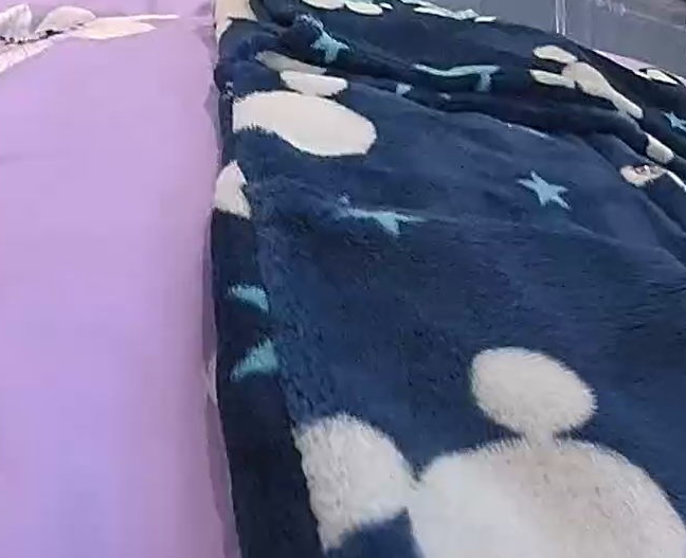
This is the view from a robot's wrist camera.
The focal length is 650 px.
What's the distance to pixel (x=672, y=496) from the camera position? Approx. 12.2 cm.
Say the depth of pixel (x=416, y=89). Approx. 34.2 cm.
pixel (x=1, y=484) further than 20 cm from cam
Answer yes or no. No.
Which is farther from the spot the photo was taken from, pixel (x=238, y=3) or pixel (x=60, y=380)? Pixel (x=238, y=3).
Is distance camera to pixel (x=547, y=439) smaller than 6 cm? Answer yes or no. No.
